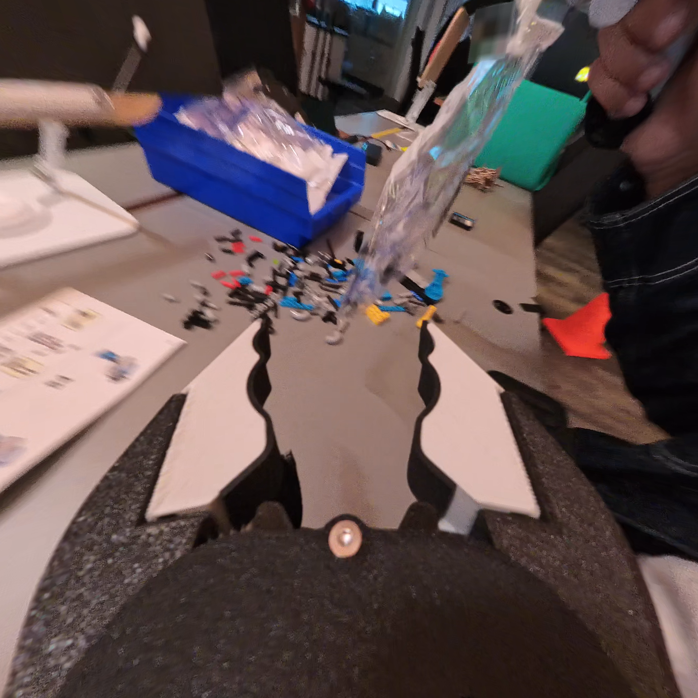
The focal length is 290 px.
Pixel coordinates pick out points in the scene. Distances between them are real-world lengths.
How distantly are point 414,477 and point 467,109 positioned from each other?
0.173 meters

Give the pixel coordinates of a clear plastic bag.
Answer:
(434, 181)

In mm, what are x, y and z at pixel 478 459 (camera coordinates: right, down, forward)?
(31, 26, 70)

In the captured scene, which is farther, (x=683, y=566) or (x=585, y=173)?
(x=585, y=173)

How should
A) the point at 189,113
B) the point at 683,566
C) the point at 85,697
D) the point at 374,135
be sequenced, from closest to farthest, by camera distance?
the point at 85,697
the point at 683,566
the point at 189,113
the point at 374,135

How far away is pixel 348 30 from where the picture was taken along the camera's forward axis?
15.174 feet

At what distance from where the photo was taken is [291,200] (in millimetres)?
381

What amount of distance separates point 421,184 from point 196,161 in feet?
1.257

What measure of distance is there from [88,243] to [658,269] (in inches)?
22.68

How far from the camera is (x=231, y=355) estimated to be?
10.5cm

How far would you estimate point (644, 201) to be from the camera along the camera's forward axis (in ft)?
0.813

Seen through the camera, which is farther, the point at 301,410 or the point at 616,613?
the point at 301,410

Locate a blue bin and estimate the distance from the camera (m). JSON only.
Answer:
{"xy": [241, 181], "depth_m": 0.393}

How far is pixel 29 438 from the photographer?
19.3cm

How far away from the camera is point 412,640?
41 millimetres

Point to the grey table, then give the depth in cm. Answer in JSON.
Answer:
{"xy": [332, 415], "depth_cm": 27.3}

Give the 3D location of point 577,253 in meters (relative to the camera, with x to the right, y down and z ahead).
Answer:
(2.336, -0.974, 2.989)

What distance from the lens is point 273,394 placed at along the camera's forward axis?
0.272 meters

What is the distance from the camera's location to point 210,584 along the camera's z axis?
4.6cm

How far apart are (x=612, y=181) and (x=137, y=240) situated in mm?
507
